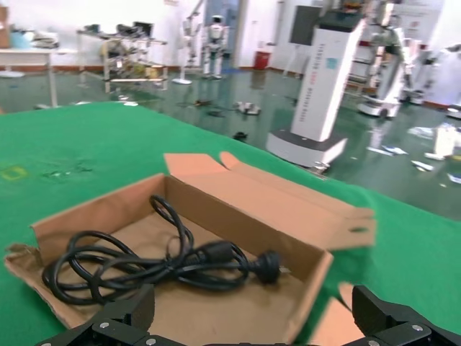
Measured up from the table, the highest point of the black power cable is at 4.1 cm.
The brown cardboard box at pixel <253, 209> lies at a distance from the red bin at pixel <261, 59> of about 684.6 cm.
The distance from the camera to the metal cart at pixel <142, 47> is 453.8 cm.
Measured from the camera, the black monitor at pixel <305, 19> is 614.4 cm away.
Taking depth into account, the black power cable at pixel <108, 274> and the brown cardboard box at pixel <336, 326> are 22.5 cm apart.
